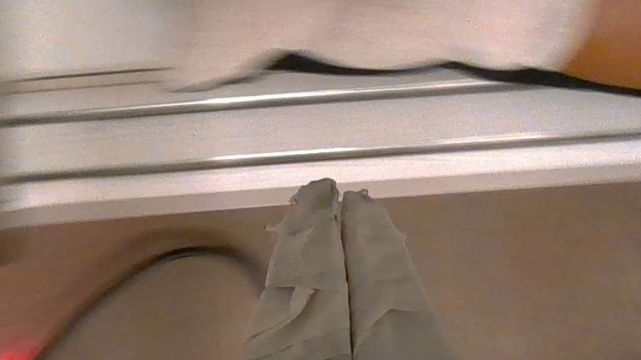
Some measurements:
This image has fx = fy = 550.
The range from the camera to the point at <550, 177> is 0.42 m.
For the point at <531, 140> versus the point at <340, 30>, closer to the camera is the point at <340, 30>.
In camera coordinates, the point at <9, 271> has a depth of 0.44 m.
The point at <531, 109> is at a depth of 0.41 m.
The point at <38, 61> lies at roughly 0.38 m from the camera.
